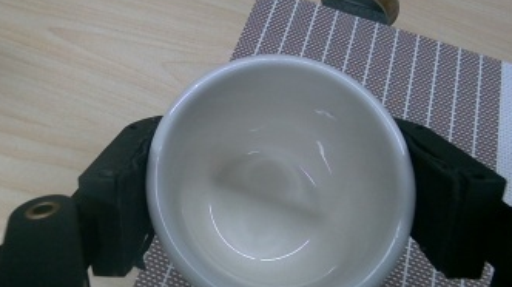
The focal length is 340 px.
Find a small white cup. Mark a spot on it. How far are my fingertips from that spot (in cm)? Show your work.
Where the fingertips would meet: at (268, 134), depth: about 11.2 cm
Small white cup: at (278, 178), depth: about 10.3 cm
Ahead = object depth - fingertip depth = 10.3 - 11.2 = -0.9 cm
Right of the fingertips: about 0.2 cm
Down from the fingertips: about 1.3 cm
Total distance = sqrt(ahead^2 + right^2 + down^2) = sqrt((-0.9)^2 + 0.2^2 + 1.3^2) = 1.6 cm
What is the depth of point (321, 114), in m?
0.093
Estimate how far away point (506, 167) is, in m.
0.172
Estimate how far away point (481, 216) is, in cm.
6.7
